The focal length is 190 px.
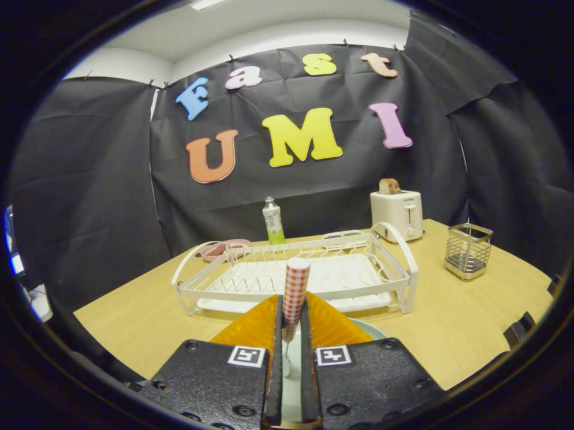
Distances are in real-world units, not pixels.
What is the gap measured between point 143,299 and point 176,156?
928 millimetres

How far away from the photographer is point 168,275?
0.546 metres

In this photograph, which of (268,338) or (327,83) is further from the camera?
(327,83)

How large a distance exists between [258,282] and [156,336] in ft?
0.912

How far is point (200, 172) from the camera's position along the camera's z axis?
955 millimetres

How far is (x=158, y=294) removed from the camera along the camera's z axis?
39.0cm

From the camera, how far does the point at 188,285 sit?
0.325 m

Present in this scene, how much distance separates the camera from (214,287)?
42.0 centimetres

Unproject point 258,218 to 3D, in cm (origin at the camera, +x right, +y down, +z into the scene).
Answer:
(-13.9, 2.1, 93.4)

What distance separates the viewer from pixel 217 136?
923 mm

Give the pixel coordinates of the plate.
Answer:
[368, 327]

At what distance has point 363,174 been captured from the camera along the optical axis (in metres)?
0.840

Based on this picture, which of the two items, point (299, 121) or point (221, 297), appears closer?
point (221, 297)

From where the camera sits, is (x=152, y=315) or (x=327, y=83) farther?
(x=327, y=83)

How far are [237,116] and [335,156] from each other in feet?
1.930

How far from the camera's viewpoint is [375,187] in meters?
0.839

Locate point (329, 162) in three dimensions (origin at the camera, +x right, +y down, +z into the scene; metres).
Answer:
(0.197, -0.284, 0.866)

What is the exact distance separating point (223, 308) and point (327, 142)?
876 mm

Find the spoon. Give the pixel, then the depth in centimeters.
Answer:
(294, 289), 10.8 centimeters

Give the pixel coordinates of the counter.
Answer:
(460, 323)
